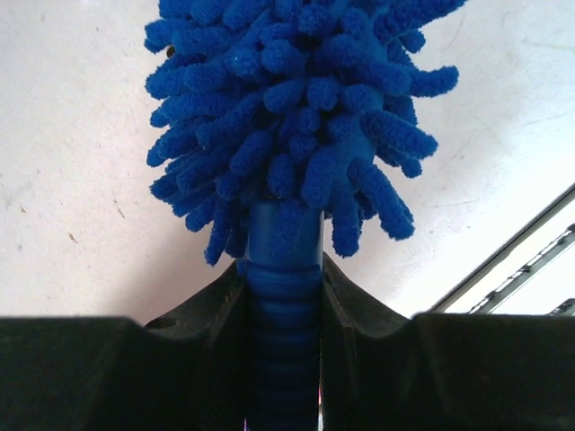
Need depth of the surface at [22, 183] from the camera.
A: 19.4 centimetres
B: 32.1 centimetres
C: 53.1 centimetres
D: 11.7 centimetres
B
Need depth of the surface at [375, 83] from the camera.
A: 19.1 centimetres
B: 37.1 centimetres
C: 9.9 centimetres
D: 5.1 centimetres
C
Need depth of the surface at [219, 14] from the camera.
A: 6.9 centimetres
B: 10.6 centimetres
B
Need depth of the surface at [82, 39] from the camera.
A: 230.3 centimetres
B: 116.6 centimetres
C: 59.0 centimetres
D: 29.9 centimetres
D
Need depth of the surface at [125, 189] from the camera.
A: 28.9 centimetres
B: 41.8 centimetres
A
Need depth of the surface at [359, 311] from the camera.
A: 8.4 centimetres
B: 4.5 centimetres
A
